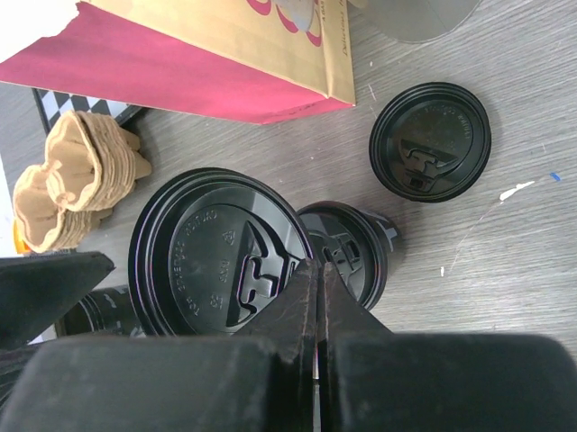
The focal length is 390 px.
> Estimate the black lid at pixel (430, 135)'s real width, not how big it looks in the image.
A: 0.04 m B: 0.02 m C: 0.09 m D: 0.20 m
C: 0.09 m
